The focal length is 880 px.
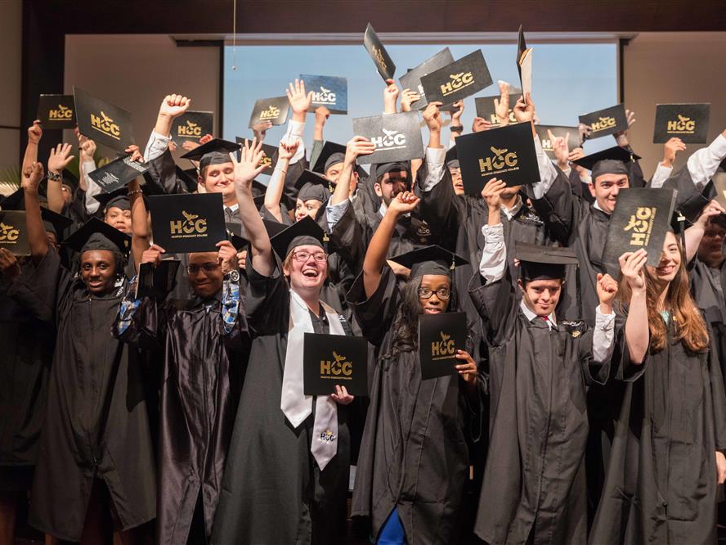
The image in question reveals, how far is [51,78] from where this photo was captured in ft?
27.4

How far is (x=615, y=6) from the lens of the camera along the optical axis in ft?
26.0

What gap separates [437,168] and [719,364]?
1.73 metres

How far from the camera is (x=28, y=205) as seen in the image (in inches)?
185

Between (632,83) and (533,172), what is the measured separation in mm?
4426

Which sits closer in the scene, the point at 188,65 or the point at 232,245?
the point at 232,245

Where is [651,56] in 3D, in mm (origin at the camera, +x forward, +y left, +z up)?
(8403, -2725, 2037)

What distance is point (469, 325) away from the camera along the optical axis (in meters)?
4.66

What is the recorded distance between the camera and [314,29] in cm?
823

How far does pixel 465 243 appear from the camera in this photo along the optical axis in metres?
4.98

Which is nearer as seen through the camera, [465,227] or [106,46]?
[465,227]

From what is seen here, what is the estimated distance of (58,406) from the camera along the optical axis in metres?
4.48

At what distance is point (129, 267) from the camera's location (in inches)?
181

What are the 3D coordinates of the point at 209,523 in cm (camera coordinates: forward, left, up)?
(407, 71, -116)

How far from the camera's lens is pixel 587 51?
8347 mm

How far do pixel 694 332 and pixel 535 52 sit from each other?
4.71 meters

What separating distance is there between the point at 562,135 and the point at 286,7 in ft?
10.3

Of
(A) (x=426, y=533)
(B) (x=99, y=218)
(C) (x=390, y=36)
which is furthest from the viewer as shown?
(C) (x=390, y=36)

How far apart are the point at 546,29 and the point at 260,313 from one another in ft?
16.8

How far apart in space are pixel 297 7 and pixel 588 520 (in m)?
5.52

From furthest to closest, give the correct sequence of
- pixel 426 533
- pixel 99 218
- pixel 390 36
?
pixel 390 36 > pixel 99 218 > pixel 426 533

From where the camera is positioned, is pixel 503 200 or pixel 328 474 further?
pixel 503 200

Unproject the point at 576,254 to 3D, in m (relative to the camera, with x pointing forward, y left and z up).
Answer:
(5.05, -1.22, 0.10)
